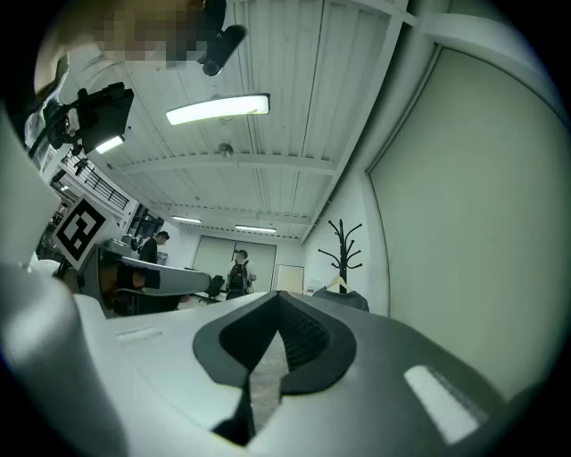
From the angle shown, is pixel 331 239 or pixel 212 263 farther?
pixel 212 263

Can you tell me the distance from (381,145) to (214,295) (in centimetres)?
598.3

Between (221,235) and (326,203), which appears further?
(221,235)

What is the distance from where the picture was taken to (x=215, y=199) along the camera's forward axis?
10.929 ft

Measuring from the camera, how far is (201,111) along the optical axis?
1.02 metres

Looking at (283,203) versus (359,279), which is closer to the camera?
(359,279)

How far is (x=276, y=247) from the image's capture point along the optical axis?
198.96 inches

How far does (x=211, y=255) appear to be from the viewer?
484.9 centimetres

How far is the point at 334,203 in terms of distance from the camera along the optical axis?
2.41 meters

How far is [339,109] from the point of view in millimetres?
1194

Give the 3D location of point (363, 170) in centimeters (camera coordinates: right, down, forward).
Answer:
(107.1, -74.2, 160.2)

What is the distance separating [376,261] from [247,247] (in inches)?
179.34

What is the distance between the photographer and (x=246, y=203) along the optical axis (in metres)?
3.38

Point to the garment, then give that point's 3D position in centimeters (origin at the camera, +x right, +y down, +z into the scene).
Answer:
[346, 297], at (41.9, 48.9, 80.1)

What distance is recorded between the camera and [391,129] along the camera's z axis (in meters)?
1.00

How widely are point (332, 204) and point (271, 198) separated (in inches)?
54.59

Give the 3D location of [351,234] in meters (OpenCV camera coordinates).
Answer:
(0.872, 0.115, 1.658)

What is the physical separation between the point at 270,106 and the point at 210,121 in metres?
0.87

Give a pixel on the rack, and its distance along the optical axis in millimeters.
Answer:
(343, 245), 1051 millimeters
